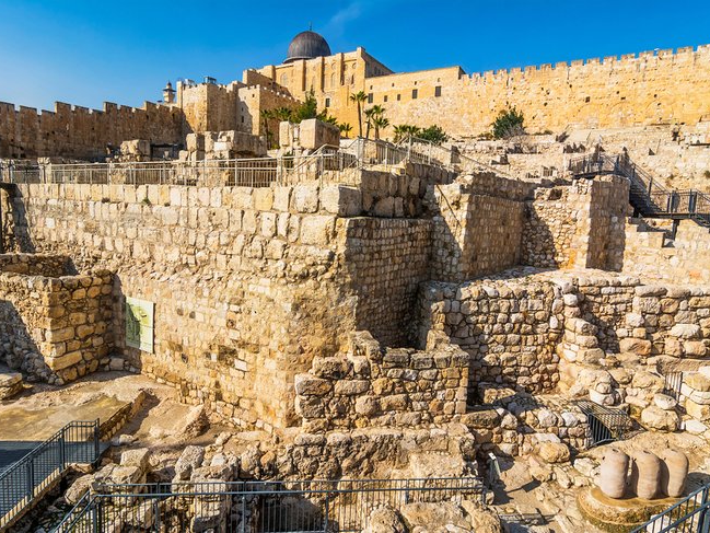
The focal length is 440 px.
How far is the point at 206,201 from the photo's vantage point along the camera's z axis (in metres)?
7.97

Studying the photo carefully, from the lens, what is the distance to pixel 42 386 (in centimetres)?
834

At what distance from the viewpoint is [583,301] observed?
26.6 feet

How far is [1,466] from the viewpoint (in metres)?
5.89

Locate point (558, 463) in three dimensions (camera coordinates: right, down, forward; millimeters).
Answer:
(2937, 2838, 6176)

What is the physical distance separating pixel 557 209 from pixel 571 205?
354 millimetres

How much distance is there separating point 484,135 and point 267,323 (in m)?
36.0

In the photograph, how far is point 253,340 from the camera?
23.0ft

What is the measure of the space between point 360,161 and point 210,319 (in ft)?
12.1

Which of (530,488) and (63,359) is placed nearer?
(530,488)

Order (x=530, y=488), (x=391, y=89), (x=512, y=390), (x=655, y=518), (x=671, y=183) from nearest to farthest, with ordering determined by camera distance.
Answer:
(x=655, y=518), (x=530, y=488), (x=512, y=390), (x=671, y=183), (x=391, y=89)

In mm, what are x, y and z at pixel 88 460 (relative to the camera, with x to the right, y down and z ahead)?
(-3639, 2645, 6093)

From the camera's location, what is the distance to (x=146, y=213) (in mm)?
8864

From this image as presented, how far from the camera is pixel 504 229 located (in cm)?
1006

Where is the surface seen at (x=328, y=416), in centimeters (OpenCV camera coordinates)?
(-35, 204, 596)

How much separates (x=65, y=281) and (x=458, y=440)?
24.9ft

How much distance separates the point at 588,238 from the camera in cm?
1080

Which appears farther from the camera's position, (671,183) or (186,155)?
(671,183)

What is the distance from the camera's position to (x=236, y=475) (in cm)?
541

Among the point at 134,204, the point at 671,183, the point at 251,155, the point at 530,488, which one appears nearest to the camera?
the point at 530,488

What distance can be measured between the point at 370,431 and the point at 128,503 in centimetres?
292

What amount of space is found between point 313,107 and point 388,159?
30.4 meters

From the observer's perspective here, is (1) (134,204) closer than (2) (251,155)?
Yes
